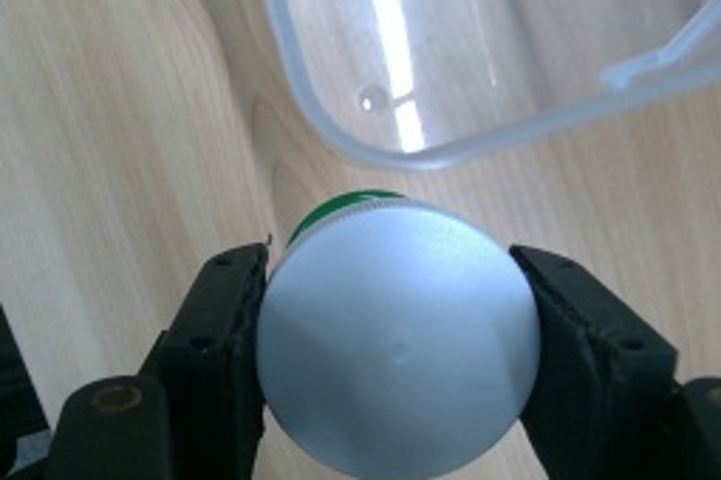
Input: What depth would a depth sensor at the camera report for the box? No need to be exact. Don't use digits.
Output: Ten inches
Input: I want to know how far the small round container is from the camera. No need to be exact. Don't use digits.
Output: Three inches
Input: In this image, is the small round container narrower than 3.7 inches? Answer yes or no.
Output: Yes
